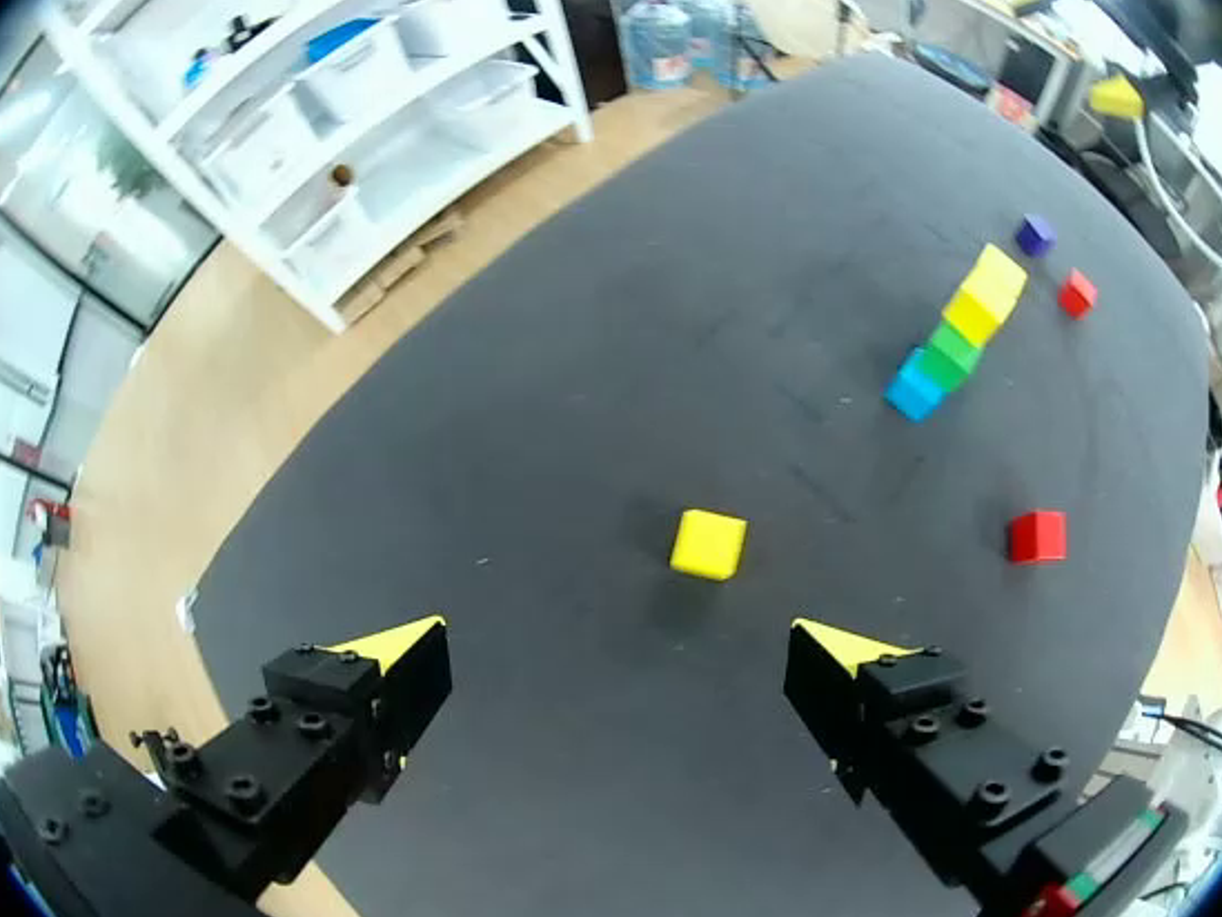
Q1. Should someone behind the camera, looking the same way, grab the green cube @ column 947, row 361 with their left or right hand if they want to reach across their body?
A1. left

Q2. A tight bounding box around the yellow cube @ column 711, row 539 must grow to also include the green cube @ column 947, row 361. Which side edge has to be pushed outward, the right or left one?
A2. right

